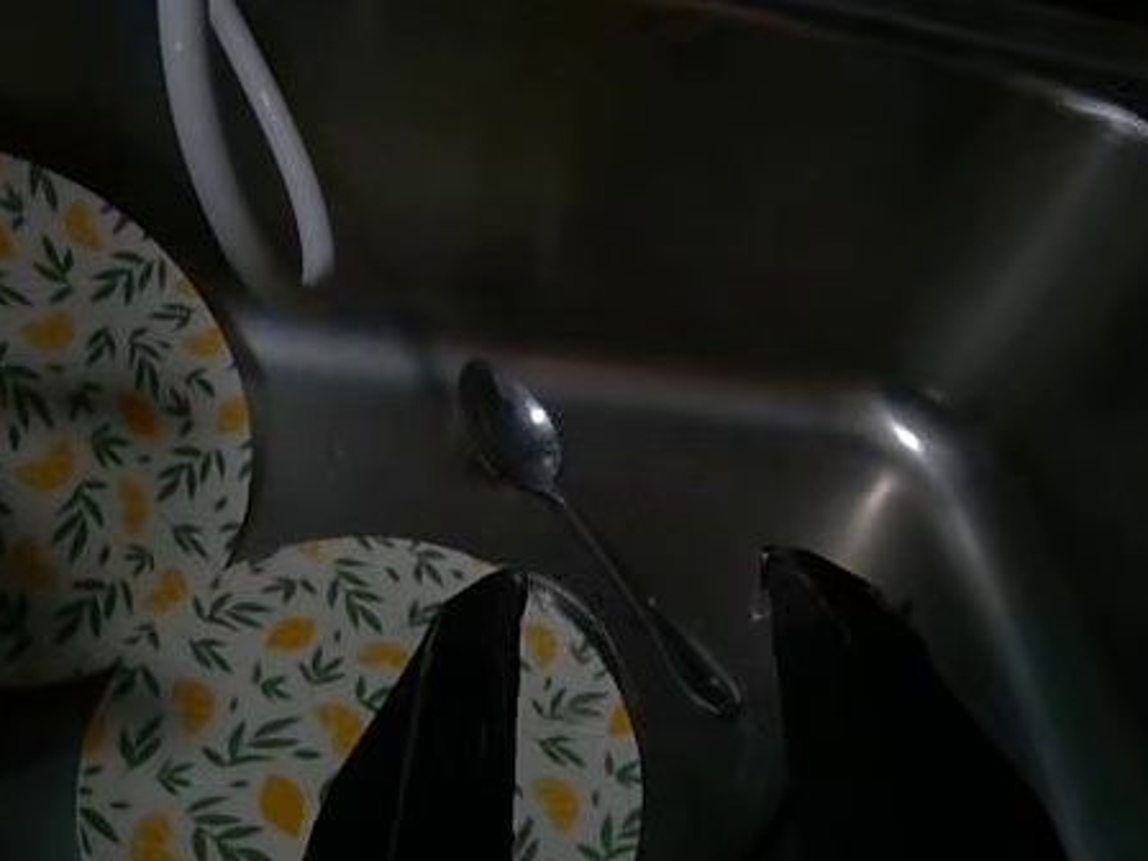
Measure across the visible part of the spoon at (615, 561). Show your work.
True span ≈ 18.3 cm
Edge pixels: (462, 370), (737, 714)
Apparent span = √((737 − 462)² + (714 − 370)²) = 440 px
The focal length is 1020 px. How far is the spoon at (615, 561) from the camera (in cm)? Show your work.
Distance = focal length × true span ÷ apparent span = 1020 × 18.3 ÷ 440 = 42.4 cm
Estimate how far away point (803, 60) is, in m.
0.375
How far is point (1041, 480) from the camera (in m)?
0.432
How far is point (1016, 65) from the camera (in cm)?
38.7
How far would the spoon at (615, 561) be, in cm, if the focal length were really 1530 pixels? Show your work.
Distance = focal length × true span ÷ apparent span = 1530 × 18.3 ÷ 440 = 63.6 cm
